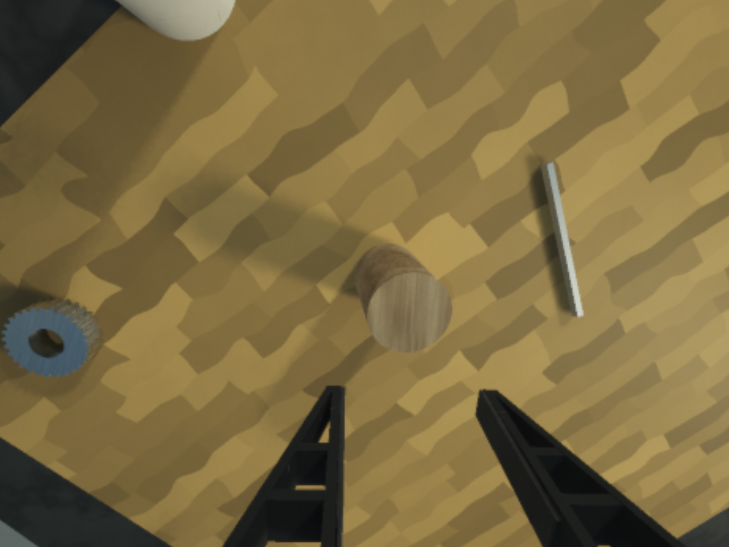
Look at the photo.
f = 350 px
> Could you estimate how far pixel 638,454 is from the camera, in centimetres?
23.3
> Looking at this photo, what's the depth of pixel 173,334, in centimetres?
16.8
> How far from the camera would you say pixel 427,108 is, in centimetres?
15.1
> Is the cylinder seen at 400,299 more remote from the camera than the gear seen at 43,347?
no
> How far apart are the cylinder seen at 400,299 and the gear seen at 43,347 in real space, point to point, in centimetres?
16.2
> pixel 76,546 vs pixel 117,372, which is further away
pixel 76,546
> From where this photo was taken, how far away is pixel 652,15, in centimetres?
15.1
